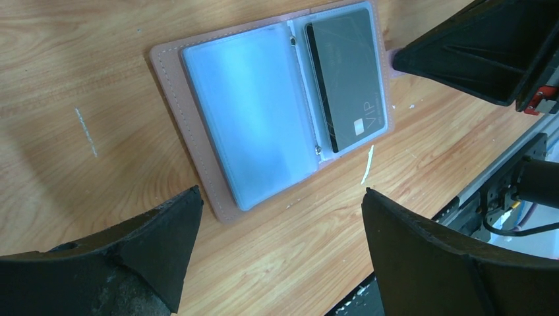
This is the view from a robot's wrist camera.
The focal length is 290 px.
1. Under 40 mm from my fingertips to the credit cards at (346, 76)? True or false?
False.
